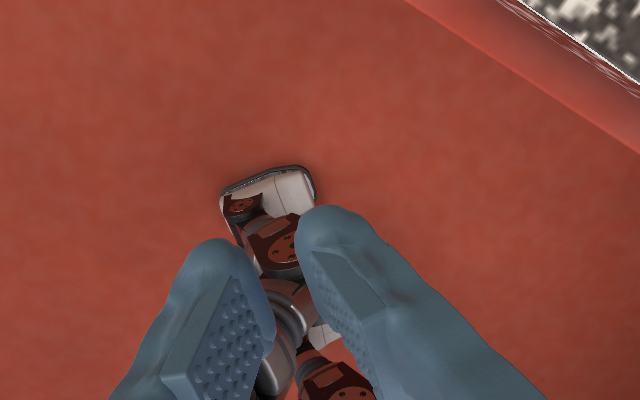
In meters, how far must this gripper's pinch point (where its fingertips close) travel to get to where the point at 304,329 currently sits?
0.682

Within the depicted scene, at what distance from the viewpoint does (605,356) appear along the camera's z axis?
1.455 metres

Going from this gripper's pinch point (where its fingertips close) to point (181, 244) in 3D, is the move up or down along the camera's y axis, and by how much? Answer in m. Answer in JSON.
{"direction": "down", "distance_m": 0.080}

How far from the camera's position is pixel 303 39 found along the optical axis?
42.37 inches

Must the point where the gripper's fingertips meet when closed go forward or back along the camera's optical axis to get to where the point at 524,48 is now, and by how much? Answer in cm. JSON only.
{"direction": "forward", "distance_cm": 11.7}

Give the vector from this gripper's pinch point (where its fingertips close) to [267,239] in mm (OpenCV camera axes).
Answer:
(-76, 46, 780)

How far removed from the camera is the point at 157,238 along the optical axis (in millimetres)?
1245

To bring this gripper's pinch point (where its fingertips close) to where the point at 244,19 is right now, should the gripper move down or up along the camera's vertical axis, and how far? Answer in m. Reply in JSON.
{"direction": "up", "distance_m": 0.351}

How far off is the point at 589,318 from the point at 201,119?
103.7 centimetres

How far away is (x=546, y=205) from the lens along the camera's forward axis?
1256 mm

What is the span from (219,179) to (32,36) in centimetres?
43.4

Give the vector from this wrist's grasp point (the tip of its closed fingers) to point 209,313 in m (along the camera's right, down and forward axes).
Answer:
(-0.013, 0.004, -0.026)

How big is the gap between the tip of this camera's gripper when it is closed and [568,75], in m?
0.188

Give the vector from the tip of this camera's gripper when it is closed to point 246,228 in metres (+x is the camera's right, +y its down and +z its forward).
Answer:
(-0.125, 0.034, 0.901)

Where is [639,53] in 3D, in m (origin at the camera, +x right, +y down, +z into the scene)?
(0.114, -0.052, 0.204)

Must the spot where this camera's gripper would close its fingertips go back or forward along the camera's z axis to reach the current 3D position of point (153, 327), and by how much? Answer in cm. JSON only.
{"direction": "back", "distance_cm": 2.2}

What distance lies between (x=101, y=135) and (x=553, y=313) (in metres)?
1.110

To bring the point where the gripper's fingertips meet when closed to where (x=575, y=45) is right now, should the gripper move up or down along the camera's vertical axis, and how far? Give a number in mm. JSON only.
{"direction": "up", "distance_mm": 75}

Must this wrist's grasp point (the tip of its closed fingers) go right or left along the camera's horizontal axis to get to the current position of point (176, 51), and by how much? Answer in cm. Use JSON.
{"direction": "left", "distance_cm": 26.2}

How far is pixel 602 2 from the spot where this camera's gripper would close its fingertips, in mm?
149
